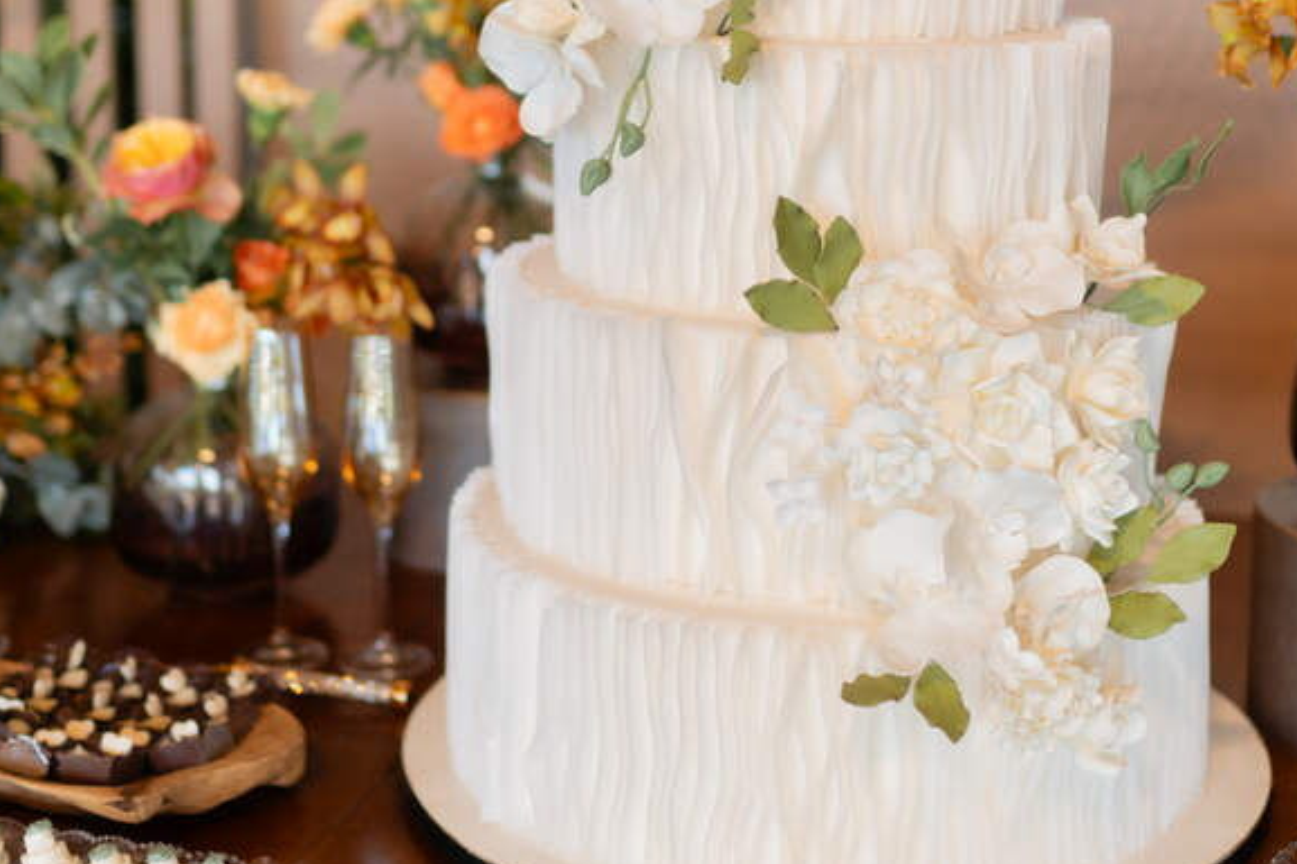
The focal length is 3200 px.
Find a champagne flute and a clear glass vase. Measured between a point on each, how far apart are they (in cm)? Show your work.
Champagne flute: pixel (279, 470), depth ≈ 199.1 cm
Clear glass vase: pixel (205, 497), depth ≈ 209.1 cm
Gap in the image plane ≈ 6.8 cm
Depth gap = 209.1 − 199.1 = 10.0 cm
Total distance = √(gap in the image plane² + depth gap²) = √(6.8² + 10.0²) = 12.1 cm
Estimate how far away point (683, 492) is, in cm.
165.6
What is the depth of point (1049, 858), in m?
1.67
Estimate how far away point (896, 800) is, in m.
1.64
